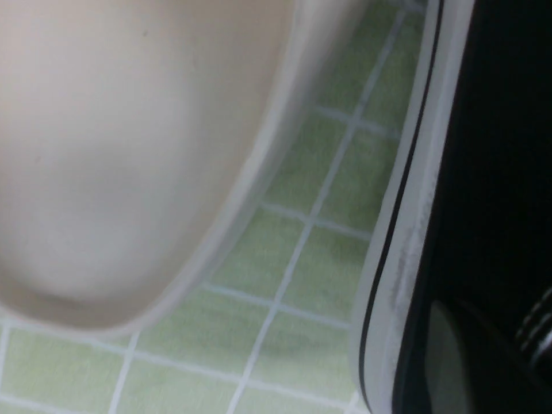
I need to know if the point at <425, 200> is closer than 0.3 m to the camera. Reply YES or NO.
YES

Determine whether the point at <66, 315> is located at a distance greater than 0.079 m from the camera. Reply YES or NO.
YES

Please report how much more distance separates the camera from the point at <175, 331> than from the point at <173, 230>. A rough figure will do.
Something like 0.04 m.

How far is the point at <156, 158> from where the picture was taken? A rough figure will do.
It's 0.17 m away.

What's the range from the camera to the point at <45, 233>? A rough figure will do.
About 0.17 m from the camera.

